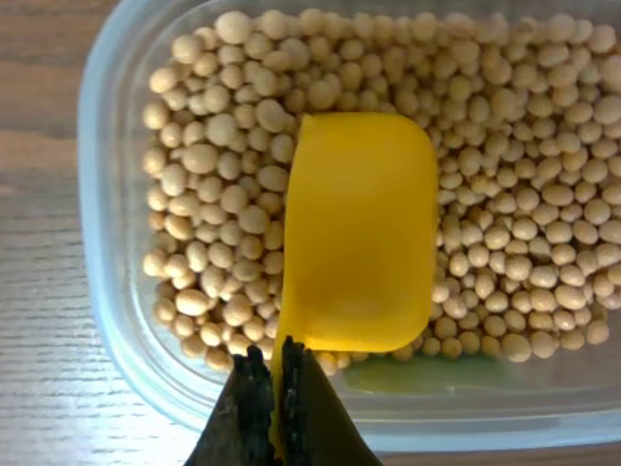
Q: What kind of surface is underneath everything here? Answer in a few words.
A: A wood-grain surface
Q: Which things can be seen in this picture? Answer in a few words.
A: Plastic tub, soybean-like beans, scoop, black gripper tips
Q: From this vantage point, how far off is point (151, 223)? Use a full sentence.
A: Point (151, 223) appears at a camera distance of 119 millimetres.
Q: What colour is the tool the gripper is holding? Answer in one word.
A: Yellow
